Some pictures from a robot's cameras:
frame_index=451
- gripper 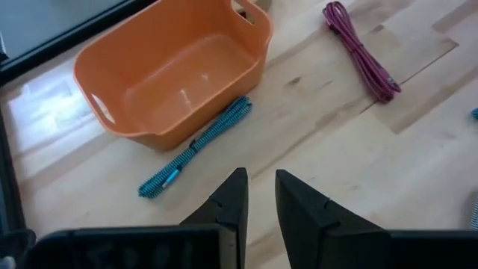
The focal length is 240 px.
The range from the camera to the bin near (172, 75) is 340 millimeters.
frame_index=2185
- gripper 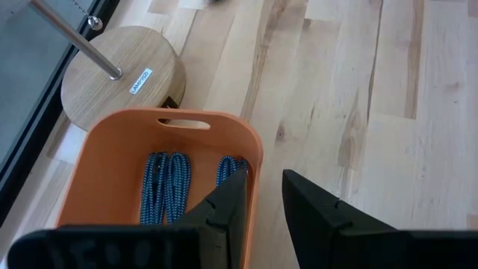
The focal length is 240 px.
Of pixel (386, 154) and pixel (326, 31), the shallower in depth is pixel (386, 154).
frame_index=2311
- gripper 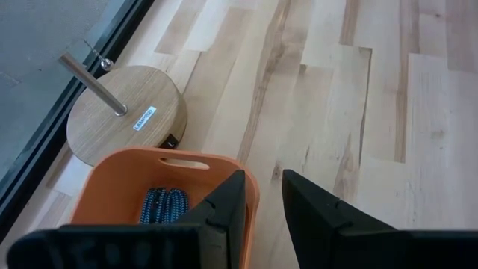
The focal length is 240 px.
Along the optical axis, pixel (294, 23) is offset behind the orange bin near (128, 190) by 113 millimeters.
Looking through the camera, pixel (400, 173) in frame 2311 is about 248 millimeters away.
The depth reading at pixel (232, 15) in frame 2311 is 379 millimeters.
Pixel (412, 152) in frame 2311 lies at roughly 255 millimeters from the camera.
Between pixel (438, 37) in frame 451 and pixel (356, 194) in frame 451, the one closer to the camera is pixel (356, 194) in frame 451.
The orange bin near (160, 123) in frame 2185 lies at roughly 217 millimeters from the camera.
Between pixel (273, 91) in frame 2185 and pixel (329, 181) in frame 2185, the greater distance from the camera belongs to pixel (273, 91) in frame 2185.
